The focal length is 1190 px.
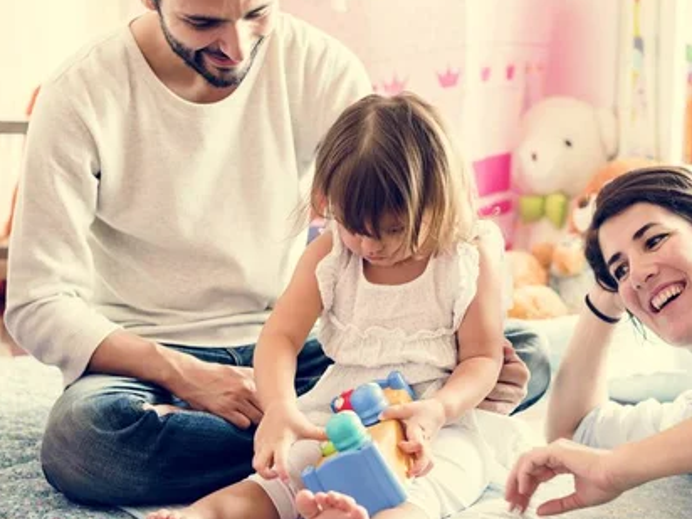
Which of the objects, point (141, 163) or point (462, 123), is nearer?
point (141, 163)

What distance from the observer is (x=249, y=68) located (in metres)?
1.64

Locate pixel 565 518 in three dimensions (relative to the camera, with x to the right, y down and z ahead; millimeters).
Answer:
(256, 302, 1376)

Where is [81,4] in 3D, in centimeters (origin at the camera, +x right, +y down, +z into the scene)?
(-69, -66, 311)

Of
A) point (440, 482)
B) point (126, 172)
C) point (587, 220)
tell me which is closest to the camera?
point (440, 482)

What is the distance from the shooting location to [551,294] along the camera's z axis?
263cm

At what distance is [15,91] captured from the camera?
3147 millimetres

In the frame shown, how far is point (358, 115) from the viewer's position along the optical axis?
1.37 m

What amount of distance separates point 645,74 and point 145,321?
1.64 meters

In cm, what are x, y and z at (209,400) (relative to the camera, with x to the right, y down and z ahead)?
(-17, 17, 146)

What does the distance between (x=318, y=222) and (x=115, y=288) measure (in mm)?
906

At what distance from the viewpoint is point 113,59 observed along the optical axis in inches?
63.0

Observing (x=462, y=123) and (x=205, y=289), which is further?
(x=462, y=123)

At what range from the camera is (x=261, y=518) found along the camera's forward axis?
1285 mm

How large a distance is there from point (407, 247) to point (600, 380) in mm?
412

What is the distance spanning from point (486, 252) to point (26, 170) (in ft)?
1.98

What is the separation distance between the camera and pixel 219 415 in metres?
1.45

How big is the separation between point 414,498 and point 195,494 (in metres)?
0.31

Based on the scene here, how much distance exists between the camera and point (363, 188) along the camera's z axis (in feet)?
4.26

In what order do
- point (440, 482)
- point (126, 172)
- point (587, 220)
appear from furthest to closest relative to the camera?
point (587, 220) > point (126, 172) > point (440, 482)

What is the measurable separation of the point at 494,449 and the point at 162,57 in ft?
2.27

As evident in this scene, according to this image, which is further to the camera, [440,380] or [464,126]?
[464,126]

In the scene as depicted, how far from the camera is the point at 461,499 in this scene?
1.37 metres
